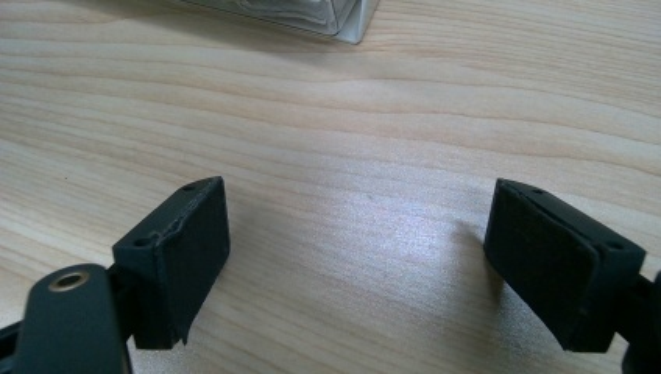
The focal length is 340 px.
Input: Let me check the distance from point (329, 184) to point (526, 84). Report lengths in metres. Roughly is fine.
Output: ~0.09m
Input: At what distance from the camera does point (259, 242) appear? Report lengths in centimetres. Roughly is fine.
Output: 10cm from the camera.
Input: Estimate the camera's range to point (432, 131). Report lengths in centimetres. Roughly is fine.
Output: Roughly 12cm from the viewpoint.
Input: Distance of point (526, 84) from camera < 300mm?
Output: Yes
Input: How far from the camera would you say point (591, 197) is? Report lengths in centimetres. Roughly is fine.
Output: 11cm, roughly.
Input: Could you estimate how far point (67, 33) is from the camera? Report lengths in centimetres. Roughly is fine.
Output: I'd estimate 15cm.
